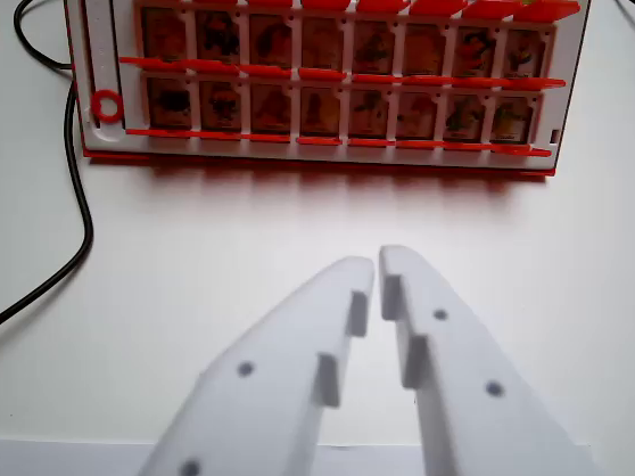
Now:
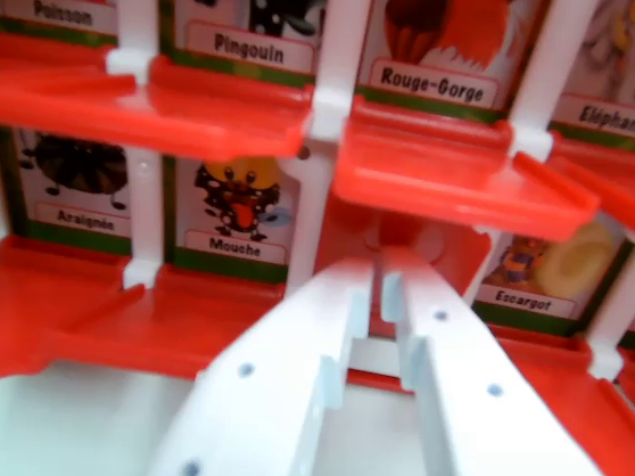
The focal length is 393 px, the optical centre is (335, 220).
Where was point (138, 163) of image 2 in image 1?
[192, 94]
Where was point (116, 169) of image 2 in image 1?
[184, 100]
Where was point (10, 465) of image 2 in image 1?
[153, 205]
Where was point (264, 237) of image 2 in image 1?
[232, 118]
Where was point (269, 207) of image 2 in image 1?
[233, 107]
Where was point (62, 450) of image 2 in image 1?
[171, 199]
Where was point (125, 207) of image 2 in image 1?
[187, 114]
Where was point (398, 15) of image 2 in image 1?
[258, 45]
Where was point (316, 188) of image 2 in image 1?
[245, 95]
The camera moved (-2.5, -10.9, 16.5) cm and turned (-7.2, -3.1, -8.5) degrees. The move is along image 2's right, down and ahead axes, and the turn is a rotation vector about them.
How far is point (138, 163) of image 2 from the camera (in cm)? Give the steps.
Same point in image 1: (192, 94)
Lens distortion: small
With the camera's turn undone = (192, 94) rotated by (7.2, 3.1, 8.5) degrees = (233, 20)
Shift in y = 20 − 163 = -143 px
Pixels from centre = 20 − 220 = -200 px
Depth = (focal length × move down − pixels from centre × move ahead) ÷ shift = (393 × (-10.9) − (-200) × 16.5) ÷ (-143) = (-4283.7 − (-3300)) ÷ (-143) = -983.7 ÷ (-143) = 6.9 cm
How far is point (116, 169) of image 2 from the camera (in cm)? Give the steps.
Same point in image 1: (184, 100)
Lens distortion: small
With the camera's turn undone = (184, 100) rotated by (7.2, 3.1, 8.5) degrees = (224, 26)
Shift in y = 26 − 169 = -143 px
Pixels from centre = 26 − 220 = -194 px
Depth = (focal length × move down − pixels from centre × move ahead) ÷ shift = (393 × (-10.9) − (-194) × 16.5) ÷ (-143) = (-4283.7 − (-3201)) ÷ (-143) = -1082.7 ÷ (-143) = 7.6 cm
